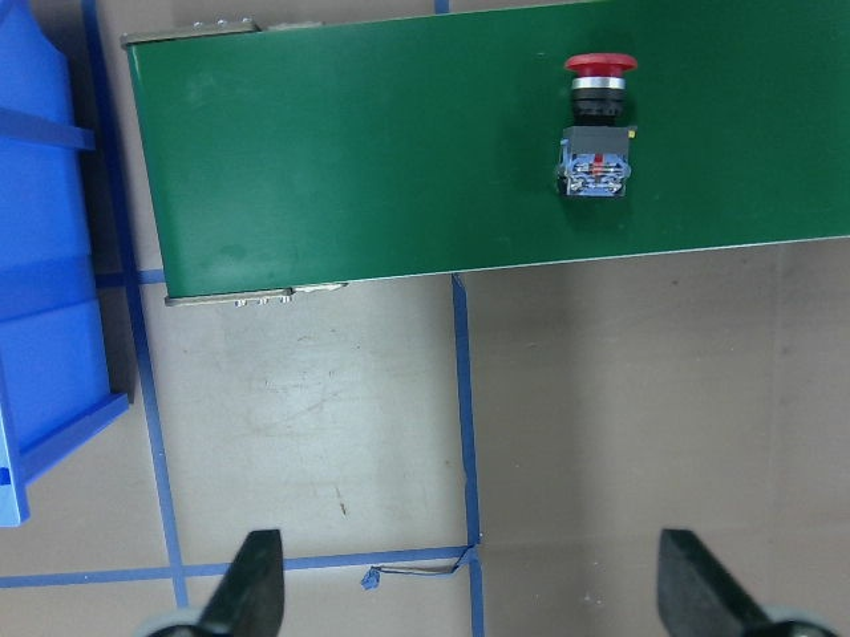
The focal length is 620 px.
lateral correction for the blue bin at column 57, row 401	Left.
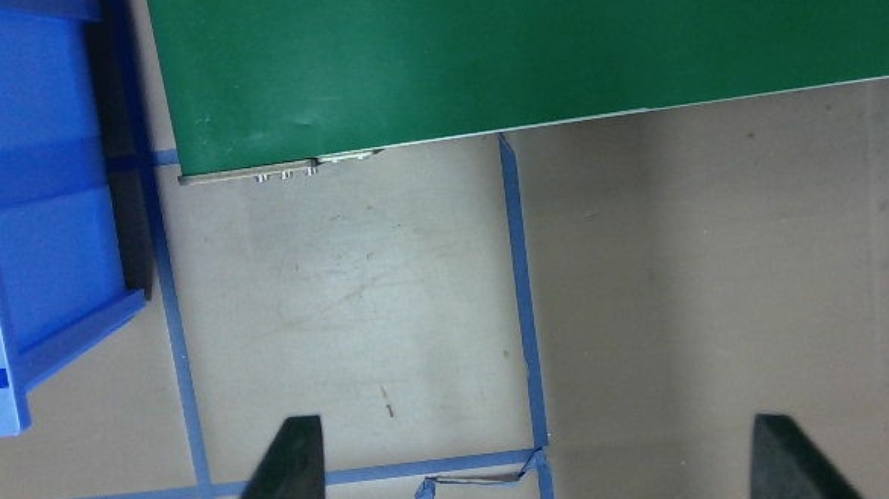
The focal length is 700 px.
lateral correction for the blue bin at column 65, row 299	Left.
